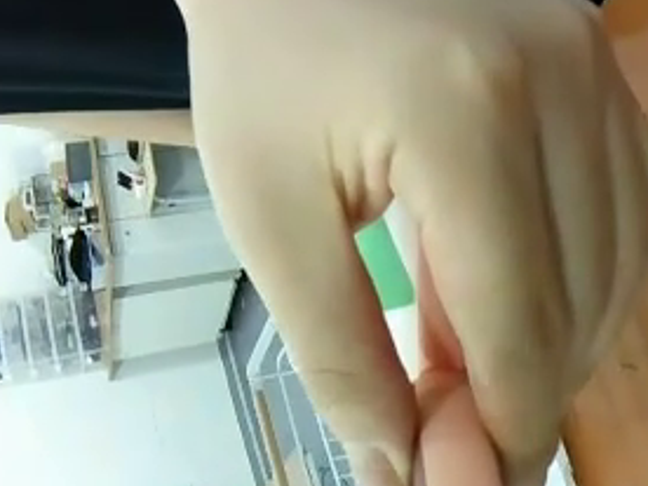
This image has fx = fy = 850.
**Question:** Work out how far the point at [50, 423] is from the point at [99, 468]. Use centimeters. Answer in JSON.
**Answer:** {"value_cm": 43}

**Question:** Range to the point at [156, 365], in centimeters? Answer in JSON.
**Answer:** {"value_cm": 560}

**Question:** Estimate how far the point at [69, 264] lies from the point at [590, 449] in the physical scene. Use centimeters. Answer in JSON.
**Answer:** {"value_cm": 430}

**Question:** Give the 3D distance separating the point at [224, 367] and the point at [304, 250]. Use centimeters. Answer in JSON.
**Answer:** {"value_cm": 566}

